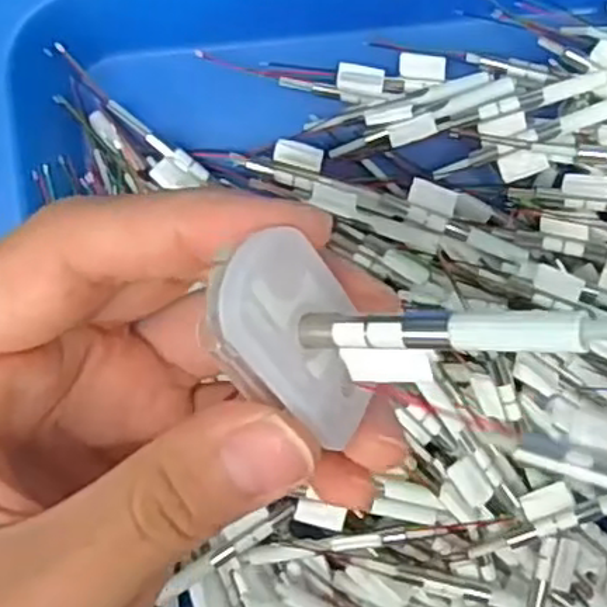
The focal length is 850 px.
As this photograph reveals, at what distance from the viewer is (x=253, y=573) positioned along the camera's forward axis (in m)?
0.264

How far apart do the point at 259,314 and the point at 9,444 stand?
2.46 inches

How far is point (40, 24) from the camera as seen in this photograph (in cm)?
24.1

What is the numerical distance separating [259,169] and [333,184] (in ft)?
0.077

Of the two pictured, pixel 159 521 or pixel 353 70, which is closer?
pixel 159 521

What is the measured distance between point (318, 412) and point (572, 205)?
0.461 feet

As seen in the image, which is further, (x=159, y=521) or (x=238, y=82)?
(x=238, y=82)

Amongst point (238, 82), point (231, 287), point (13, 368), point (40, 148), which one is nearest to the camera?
point (231, 287)

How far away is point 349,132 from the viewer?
0.849ft

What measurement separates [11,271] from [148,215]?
2.4 cm

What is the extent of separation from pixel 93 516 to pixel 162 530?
0.035ft

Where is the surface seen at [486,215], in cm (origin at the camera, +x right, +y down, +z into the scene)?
(5.7, -2.7, 25.6)

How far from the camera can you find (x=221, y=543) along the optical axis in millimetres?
257

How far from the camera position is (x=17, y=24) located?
0.776 ft

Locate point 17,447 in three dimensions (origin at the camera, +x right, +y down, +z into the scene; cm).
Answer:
(-5.1, 2.6, 16.3)

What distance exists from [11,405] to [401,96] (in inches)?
5.95

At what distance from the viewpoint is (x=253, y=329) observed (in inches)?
4.91

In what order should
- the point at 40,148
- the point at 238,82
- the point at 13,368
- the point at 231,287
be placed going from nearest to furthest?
the point at 231,287 < the point at 13,368 < the point at 40,148 < the point at 238,82

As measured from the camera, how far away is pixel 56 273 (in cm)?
13.9

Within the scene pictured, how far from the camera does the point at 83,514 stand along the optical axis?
0.455 feet

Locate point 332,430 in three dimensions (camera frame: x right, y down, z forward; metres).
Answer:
(0.005, 0.020, 0.138)

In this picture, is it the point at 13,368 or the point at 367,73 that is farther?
the point at 367,73

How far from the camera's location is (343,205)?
24.9 centimetres
